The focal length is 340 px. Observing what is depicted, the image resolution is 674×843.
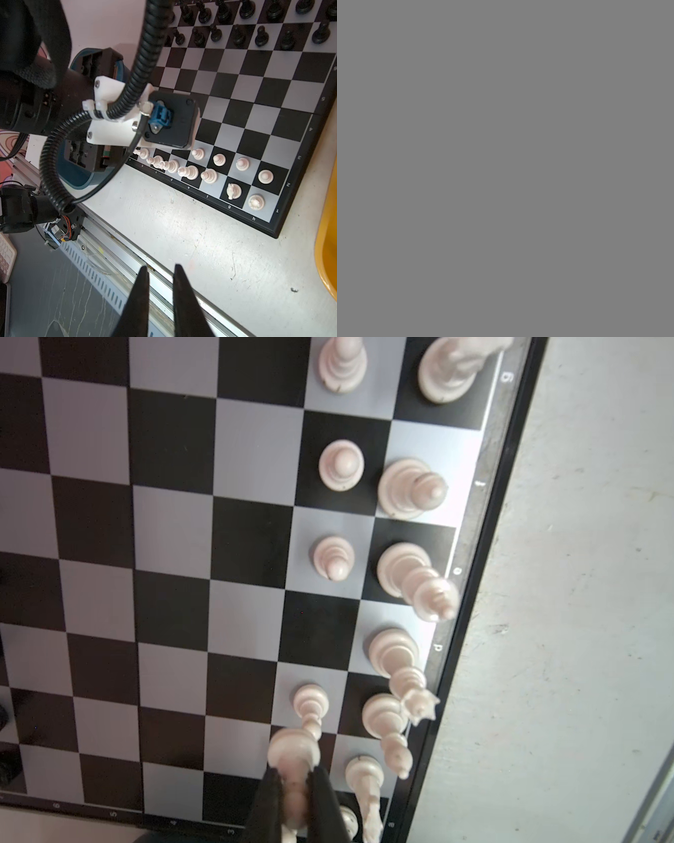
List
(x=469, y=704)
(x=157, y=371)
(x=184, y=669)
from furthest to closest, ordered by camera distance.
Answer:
(x=469, y=704) > (x=184, y=669) > (x=157, y=371)

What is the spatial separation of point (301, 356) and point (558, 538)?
12.8 cm

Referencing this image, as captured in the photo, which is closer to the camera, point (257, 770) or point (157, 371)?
point (157, 371)

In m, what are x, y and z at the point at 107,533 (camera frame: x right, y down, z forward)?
(-0.095, -0.022, 0.126)

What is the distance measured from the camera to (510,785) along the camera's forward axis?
0.197 metres

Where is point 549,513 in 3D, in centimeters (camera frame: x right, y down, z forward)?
(8.8, -3.0, 15.8)

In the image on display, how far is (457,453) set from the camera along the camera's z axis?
0.432 ft

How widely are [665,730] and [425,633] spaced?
0.469ft

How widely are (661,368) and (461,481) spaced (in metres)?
0.085

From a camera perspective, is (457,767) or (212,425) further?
(457,767)

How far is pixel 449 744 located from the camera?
0.187 meters

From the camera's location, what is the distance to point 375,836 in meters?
0.138

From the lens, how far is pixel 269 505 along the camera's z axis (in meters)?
0.130

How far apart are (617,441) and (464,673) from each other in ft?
0.353

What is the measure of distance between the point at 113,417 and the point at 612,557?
21.2 cm

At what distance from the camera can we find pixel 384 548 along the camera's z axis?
138 mm

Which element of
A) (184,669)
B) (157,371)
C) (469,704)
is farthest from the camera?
(469,704)

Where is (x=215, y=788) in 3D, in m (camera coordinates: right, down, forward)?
(-0.063, 0.096, 0.164)

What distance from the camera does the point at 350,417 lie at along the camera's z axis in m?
0.125

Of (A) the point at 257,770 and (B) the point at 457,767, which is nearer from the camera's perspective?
(A) the point at 257,770

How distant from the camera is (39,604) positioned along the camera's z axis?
13.1 centimetres

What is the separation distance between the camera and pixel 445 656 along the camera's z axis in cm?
15.3

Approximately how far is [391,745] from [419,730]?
1.41 inches
